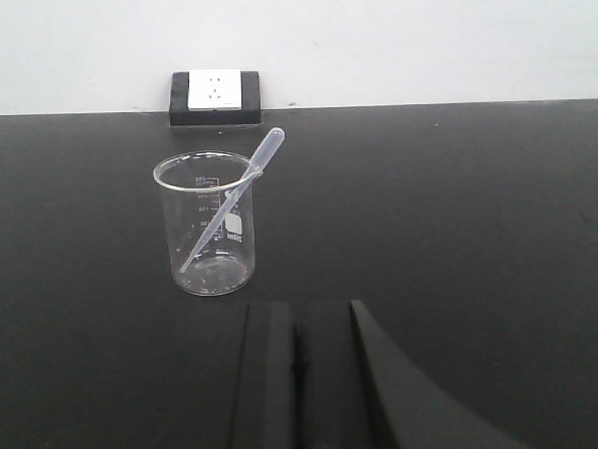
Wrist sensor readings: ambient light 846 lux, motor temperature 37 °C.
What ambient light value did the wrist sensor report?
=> The wrist sensor reported an ambient light value of 846 lux.
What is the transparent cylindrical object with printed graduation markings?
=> A beaker
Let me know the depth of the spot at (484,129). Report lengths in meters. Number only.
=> 0.767
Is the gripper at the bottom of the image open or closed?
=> It appears closed
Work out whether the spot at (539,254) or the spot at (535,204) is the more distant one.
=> spot at (535,204)
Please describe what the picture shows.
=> The picture shows a clear beaker with a translucent plastic pipette resting in it on a black tabletop, with a white power socket in a black housing behind it, a pale wall in the background and dark gripper fingers at the bottom edge.
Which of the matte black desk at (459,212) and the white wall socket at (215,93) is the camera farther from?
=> white wall socket
